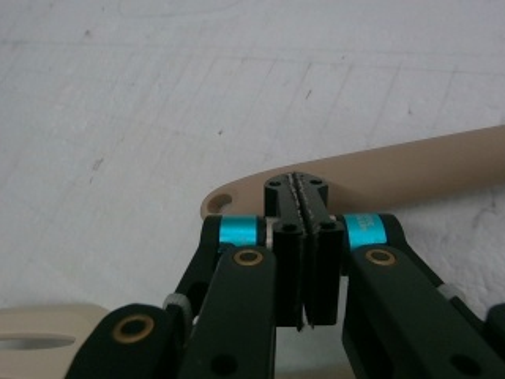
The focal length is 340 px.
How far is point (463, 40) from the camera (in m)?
0.125
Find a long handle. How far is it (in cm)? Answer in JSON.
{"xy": [384, 177], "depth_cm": 9.1}
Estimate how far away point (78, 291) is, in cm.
16.4
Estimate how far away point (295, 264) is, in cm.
7.5
